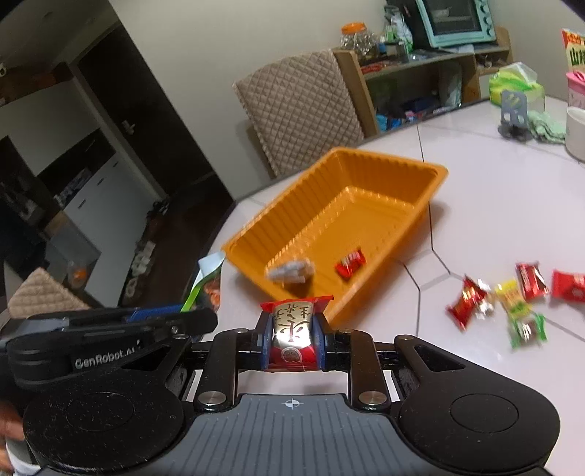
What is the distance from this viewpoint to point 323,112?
1.04 m

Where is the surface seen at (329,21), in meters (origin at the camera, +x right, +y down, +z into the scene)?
(0.177, -1.079, 0.922)

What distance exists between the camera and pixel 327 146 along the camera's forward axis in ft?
3.71

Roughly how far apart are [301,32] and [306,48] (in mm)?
87

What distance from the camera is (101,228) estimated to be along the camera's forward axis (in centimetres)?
190.9

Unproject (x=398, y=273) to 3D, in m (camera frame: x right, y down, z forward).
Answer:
(0.133, 0.025, 0.324)

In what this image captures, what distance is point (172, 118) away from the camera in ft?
7.77

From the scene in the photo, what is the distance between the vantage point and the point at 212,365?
0.07 meters

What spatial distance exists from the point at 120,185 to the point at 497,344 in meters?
2.97

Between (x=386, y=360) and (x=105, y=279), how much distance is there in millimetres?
2262

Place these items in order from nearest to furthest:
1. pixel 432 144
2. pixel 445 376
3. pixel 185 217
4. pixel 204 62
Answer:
1. pixel 445 376
2. pixel 432 144
3. pixel 204 62
4. pixel 185 217

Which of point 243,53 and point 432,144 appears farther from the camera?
point 243,53

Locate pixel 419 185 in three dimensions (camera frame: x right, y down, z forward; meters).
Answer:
(0.185, -0.098, 0.356)

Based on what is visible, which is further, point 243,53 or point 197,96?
point 197,96

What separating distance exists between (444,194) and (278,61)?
2.969ft

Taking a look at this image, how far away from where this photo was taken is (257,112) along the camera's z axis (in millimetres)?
1010

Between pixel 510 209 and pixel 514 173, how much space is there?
0.335 feet

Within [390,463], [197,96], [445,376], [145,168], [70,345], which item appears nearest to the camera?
[390,463]

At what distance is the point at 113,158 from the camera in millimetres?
2308

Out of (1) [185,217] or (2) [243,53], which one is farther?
(1) [185,217]

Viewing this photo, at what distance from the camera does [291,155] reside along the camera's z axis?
1138mm

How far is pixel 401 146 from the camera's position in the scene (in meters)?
0.51

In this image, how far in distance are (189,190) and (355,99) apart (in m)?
2.34
